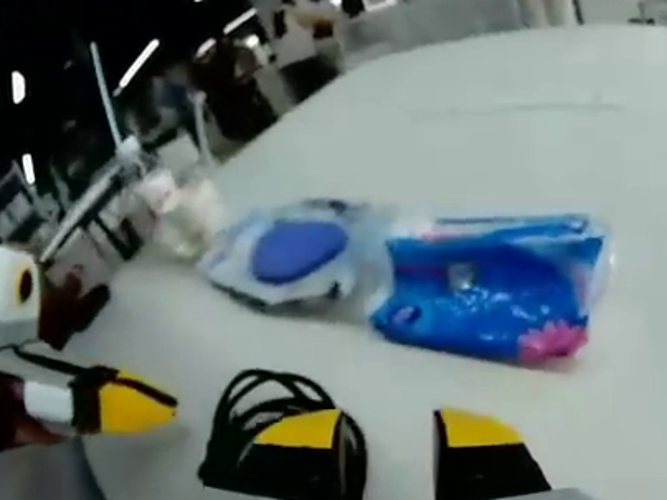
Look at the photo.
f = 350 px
(1) closer one? pixel (190, 434) / pixel (431, 390)
Solution: Pixel (431, 390).
(2) What distance separates pixel (309, 240) from the camera? No need to be exact. Spell it out.
Solution: Three hundred fourteen millimetres.
(3) Tell me the distance from the camera to pixel (634, 297). No need to be exact. Spell it out.
Solution: One hundred thirty-nine millimetres.
(4) Do you think pixel (431, 111) or pixel (506, 56) is closer to the camera?
Solution: Pixel (431, 111).
(5) Where along the depth axis is pixel (354, 411), counting from the camera? No need to be exact. Spell it out.
Solution: One hundred eighty millimetres.
(6) Determine the distance from pixel (431, 390) to pixel (309, 240). No need to be exact. Spell it out.
Solution: One hundred eighty-three millimetres.
